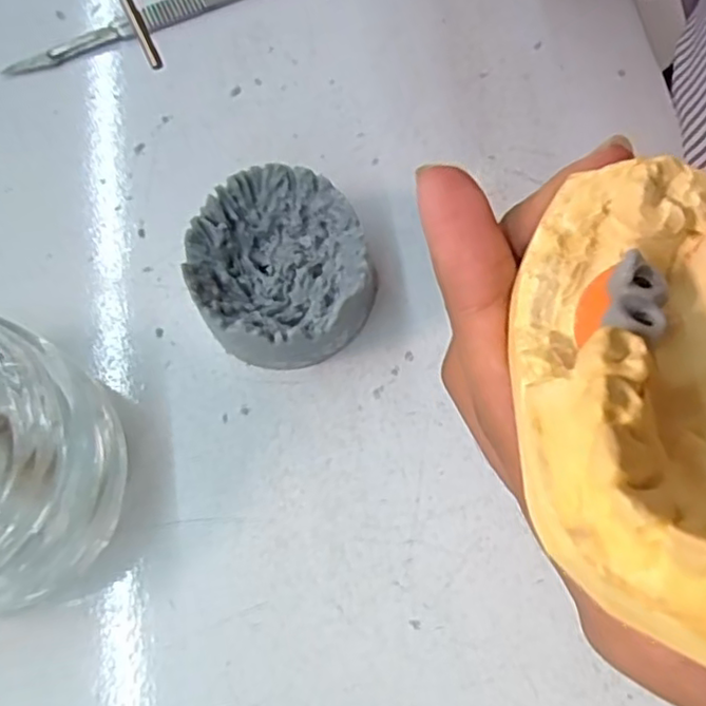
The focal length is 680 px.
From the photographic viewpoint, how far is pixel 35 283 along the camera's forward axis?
0.21 meters

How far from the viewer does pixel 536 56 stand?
236mm

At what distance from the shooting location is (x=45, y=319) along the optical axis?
207mm

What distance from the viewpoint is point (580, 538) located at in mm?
71

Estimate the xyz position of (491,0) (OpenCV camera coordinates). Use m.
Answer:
(0.049, -0.125, 0.245)

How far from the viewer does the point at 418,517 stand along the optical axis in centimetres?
18.7

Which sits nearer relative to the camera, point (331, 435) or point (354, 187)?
point (331, 435)

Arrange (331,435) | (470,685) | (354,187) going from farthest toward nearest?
(354,187) > (331,435) > (470,685)

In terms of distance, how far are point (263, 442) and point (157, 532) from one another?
0.124ft

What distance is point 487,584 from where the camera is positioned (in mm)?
181

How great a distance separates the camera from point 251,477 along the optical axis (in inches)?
7.52

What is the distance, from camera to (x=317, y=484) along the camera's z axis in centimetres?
19.0

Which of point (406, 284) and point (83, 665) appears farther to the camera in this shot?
point (406, 284)

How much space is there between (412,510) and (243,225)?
0.310 feet

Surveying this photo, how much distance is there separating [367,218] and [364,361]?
1.84 inches

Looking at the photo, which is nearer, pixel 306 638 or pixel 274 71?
pixel 306 638

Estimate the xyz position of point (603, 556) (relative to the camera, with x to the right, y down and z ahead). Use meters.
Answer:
(0.025, 0.021, 0.069)

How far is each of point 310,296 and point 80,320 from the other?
7.2 cm

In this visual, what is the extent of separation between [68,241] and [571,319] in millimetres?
174

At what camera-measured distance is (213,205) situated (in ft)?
0.63

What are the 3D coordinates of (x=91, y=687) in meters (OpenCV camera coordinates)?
(-0.068, 0.087, 0.175)

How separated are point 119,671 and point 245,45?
0.667ft

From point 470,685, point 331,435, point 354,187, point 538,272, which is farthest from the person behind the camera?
point 354,187
